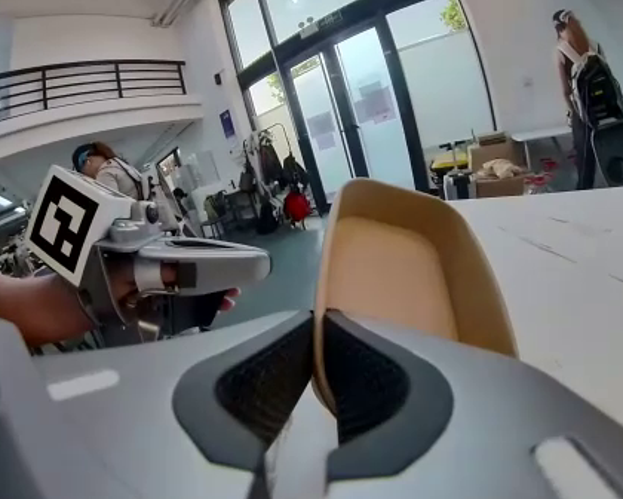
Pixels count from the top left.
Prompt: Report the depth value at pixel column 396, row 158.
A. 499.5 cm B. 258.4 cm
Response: B.

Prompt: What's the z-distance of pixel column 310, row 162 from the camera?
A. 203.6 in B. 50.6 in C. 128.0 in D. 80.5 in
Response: C.

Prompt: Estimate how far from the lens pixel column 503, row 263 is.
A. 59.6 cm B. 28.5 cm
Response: B.

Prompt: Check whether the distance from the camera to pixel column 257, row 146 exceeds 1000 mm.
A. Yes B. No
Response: A.

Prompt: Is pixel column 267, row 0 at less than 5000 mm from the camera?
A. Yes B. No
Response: A.

